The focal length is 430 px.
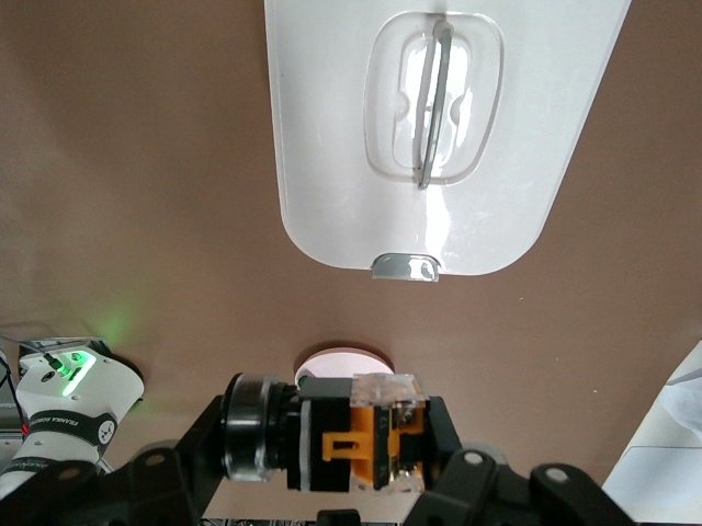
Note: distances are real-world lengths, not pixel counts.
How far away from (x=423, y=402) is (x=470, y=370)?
65.2 cm

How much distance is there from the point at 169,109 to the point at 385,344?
1.525 ft

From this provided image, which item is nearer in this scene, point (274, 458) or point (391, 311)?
point (274, 458)

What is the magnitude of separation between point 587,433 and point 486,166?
2.471 ft

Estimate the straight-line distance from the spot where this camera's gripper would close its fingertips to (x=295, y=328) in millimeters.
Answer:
535

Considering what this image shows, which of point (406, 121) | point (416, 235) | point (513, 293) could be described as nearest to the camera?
point (406, 121)

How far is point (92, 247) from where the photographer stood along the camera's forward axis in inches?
23.70

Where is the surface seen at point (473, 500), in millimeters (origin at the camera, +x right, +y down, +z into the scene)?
(25, 49, 90)

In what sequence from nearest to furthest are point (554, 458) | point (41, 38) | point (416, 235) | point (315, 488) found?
point (315, 488)
point (416, 235)
point (41, 38)
point (554, 458)

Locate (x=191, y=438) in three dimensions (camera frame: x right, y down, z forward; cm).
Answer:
(-4.8, 5.0, 12.3)

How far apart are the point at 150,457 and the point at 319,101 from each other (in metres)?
0.270

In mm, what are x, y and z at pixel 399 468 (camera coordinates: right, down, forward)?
(14, 60, 127)

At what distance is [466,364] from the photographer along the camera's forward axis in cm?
73.3

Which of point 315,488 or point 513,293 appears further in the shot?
point 513,293

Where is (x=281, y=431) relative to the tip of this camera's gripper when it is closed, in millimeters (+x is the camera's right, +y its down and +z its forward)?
(-12, -11, -33)

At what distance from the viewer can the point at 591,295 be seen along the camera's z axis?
622 millimetres

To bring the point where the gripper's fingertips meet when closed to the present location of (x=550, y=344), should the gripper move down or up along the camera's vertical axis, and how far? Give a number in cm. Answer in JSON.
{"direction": "down", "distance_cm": 6.4}

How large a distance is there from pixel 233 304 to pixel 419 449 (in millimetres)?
572

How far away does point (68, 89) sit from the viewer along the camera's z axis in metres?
0.467

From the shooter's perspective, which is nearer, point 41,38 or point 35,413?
point 41,38

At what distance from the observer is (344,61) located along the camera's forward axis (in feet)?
0.975

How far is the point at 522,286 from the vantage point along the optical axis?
0.617 m

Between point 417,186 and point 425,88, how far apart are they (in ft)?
0.262

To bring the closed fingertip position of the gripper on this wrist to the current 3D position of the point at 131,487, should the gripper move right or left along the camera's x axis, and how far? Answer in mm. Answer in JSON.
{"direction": "left", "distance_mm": 45}

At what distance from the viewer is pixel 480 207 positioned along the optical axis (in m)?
0.370

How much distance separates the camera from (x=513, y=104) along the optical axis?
31.3 cm

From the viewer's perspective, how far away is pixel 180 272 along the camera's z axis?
0.625 meters
